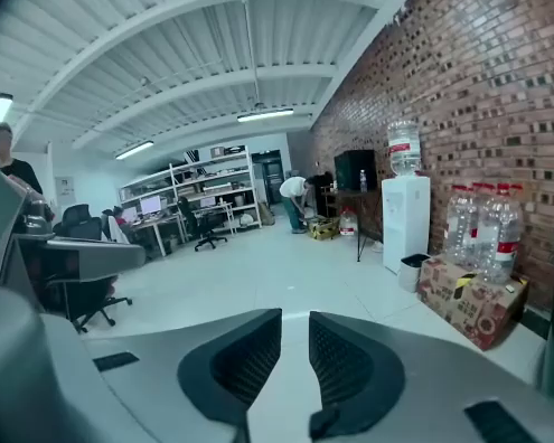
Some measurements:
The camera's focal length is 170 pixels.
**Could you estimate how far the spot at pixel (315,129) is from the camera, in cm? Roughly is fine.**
409 cm

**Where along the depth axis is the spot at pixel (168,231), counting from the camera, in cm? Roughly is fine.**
411 cm

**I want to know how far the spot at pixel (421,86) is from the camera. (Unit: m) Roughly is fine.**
0.88 m

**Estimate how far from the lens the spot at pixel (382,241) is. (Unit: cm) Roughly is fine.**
198 cm

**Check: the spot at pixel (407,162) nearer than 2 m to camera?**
yes

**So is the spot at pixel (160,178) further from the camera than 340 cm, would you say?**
yes

